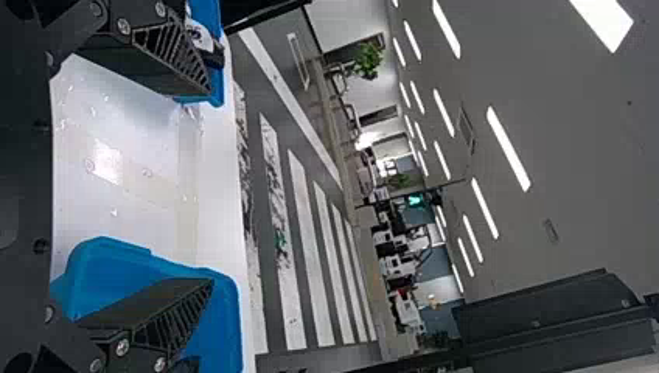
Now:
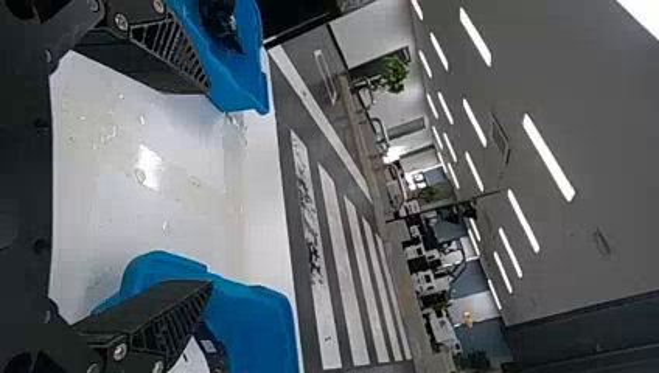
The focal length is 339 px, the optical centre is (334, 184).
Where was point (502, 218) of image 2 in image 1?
[466, 206]
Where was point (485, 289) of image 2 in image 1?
[449, 273]
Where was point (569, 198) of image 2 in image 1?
[525, 188]
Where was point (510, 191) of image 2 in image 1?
[474, 181]
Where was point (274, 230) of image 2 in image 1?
[228, 217]
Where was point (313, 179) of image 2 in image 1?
[282, 165]
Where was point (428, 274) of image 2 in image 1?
[395, 258]
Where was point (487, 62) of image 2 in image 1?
[456, 56]
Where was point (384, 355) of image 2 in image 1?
[350, 336]
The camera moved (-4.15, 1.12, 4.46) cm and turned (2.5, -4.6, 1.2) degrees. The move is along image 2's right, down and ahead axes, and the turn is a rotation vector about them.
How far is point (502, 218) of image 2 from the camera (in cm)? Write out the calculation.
Match in image 1: (466, 206)
Lens distortion: small
Without the rotation = (466, 206) rotated by (-2.5, 4.6, -1.2) degrees = (500, 219)
Disparity in x = 500 - 502 = -2 px, too small to triangulate
Depth: about 766.6 cm
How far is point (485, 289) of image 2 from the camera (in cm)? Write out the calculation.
Match in image 1: (449, 273)
Lens distortion: small
Without the rotation = (449, 273) rotated by (-2.5, 4.6, -1.2) degrees = (484, 289)
Disparity in x = 484 - 485 = -1 px, too small to triangulate
Depth: about 1093.0 cm
